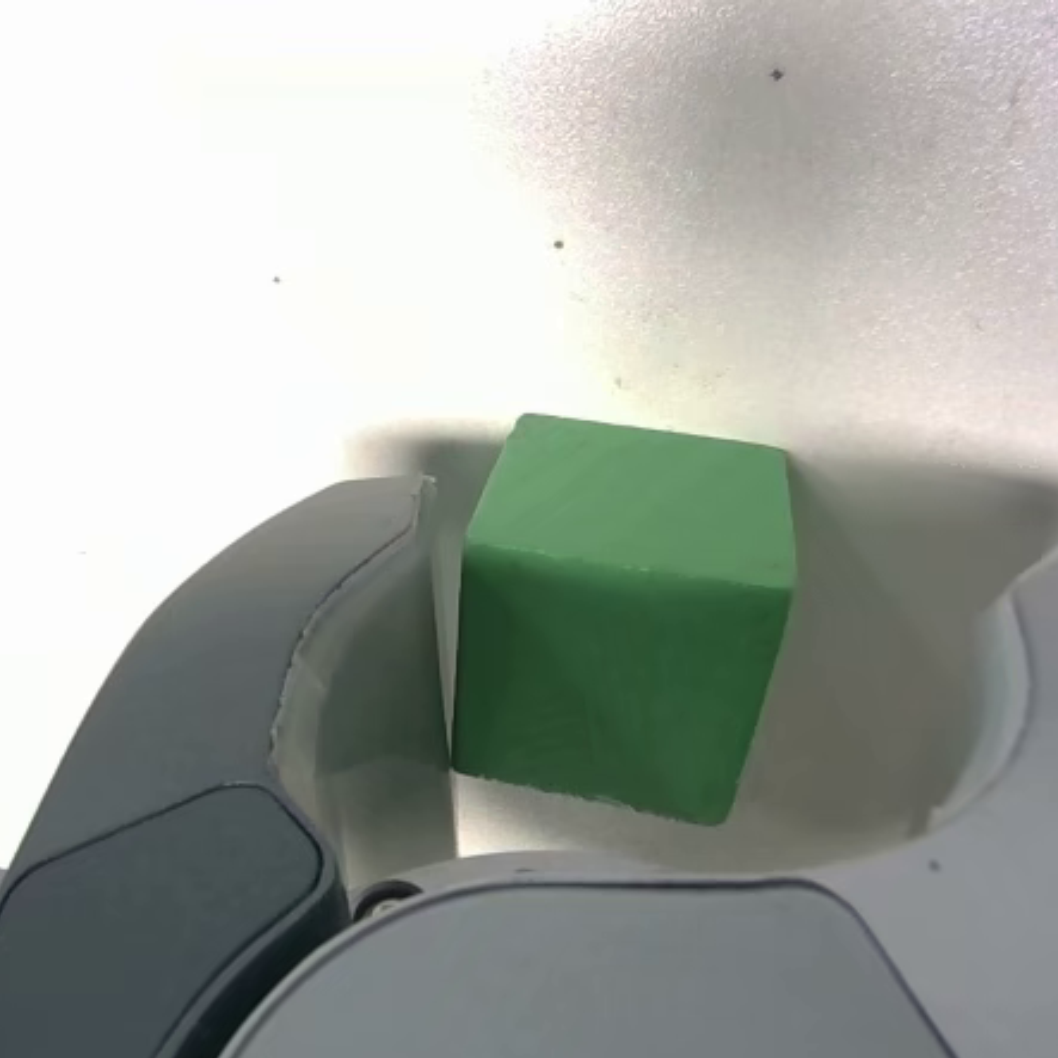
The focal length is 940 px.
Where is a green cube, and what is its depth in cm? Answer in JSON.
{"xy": [629, 560], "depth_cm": 10.9}
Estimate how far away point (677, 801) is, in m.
0.120
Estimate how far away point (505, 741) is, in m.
0.123
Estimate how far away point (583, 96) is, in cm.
12.0
